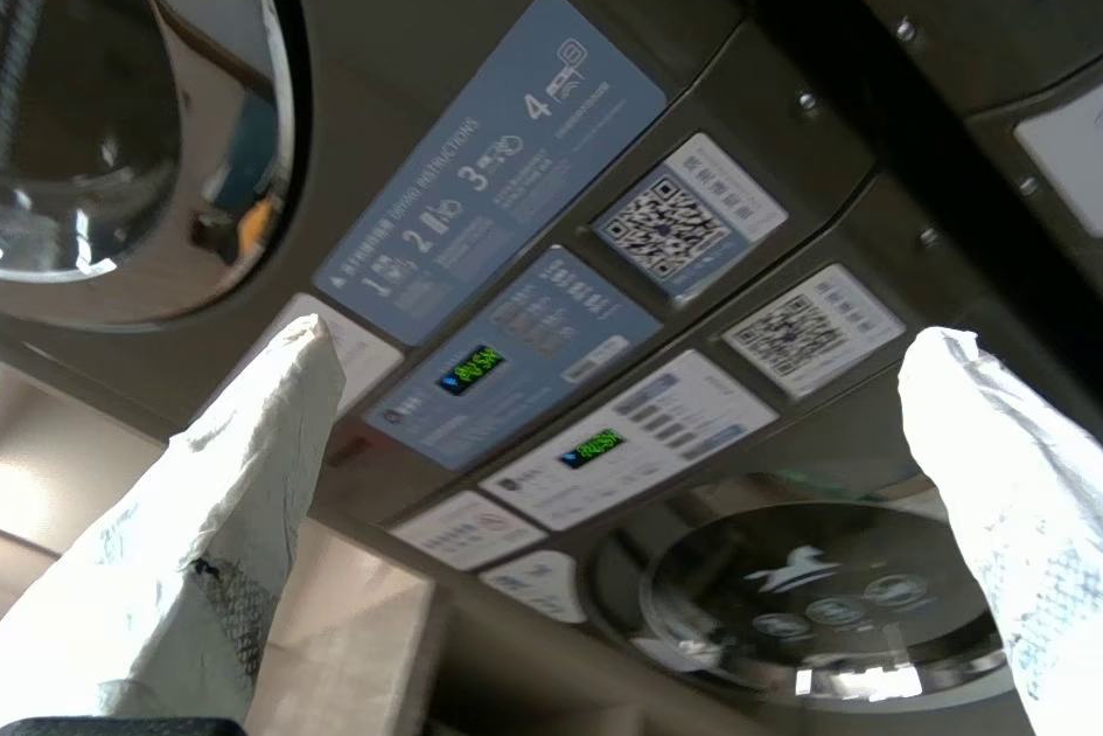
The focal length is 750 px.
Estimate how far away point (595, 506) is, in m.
0.767
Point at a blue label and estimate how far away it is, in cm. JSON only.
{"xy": [555, 105], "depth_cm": 45.6}
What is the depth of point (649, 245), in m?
0.524
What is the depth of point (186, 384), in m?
0.797
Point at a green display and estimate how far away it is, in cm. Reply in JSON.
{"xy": [595, 448], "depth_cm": 69.2}
